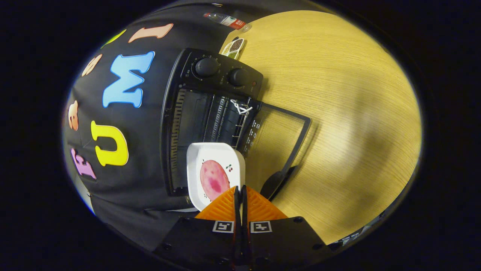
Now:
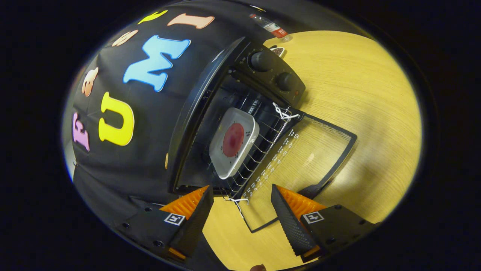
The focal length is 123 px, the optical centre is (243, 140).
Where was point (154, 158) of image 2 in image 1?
[154, 168]
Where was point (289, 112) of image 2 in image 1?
[245, 106]
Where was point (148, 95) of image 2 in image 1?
[131, 113]
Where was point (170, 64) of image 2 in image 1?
[141, 79]
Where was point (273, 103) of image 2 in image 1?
[231, 100]
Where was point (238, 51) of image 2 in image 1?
[181, 66]
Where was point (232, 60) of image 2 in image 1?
[178, 75]
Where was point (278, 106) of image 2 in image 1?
[237, 101]
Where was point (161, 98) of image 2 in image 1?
[142, 112]
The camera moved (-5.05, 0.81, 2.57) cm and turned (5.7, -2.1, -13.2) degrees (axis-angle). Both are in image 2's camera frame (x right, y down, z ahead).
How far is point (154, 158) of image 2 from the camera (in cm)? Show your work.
Same point in image 1: (154, 168)
Lens distortion: too large to triangulate
Depth by eye ~ 61.1 cm
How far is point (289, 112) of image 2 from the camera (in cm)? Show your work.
Same point in image 1: (245, 106)
Lens distortion: too large to triangulate
Depth by eye ~ 20.4 cm
